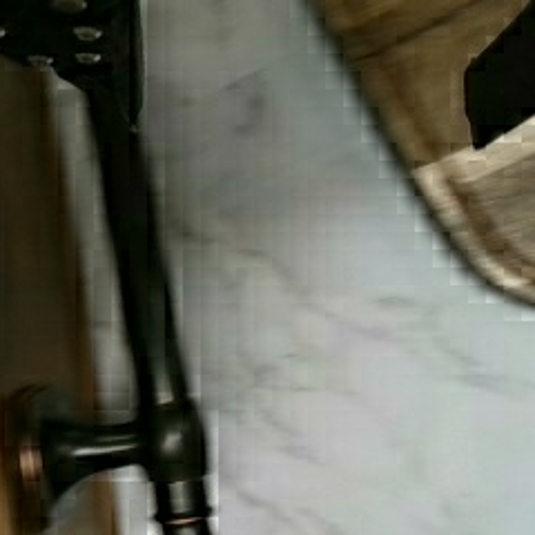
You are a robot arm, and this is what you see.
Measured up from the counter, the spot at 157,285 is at 0.082 m.
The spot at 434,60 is 0.015 m above the counter.
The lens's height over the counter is 0.334 m.
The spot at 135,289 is 0.083 m above the counter.
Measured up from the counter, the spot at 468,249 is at 0.015 m.
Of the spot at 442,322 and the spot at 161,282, the spot at 442,322 is lower.
